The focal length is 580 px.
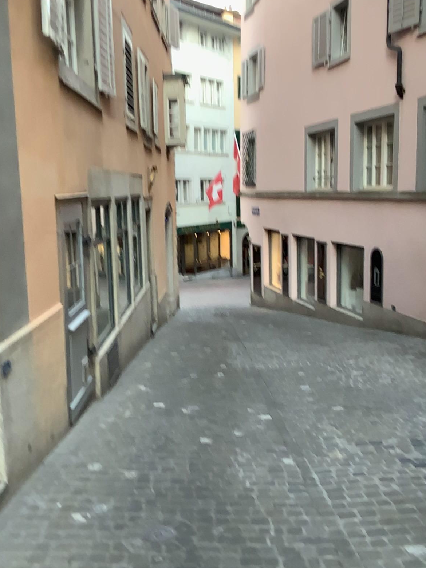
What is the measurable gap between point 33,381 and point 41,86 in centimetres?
220

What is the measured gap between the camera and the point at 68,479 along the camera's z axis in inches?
153

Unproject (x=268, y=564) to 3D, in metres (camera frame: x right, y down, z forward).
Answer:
(0.27, 1.38, 2.89)

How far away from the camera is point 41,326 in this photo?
426 cm

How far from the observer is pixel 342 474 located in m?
4.02

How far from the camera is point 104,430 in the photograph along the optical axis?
4902 mm

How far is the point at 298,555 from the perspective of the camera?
297cm

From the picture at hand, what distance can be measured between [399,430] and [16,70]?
13.2 feet

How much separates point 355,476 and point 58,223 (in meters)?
3.02

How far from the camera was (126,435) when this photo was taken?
4.77 m

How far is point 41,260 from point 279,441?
92.0 inches

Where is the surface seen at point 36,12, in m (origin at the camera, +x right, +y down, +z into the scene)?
(-1.31, -2.01, 4.22)

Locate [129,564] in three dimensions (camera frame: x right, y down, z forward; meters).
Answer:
(-0.41, 1.37, 2.86)

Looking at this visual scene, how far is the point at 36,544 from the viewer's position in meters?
3.02

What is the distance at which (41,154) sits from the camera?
430cm

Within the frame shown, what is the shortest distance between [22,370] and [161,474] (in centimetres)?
119

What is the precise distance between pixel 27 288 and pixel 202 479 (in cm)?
177

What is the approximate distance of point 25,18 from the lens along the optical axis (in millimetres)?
4035
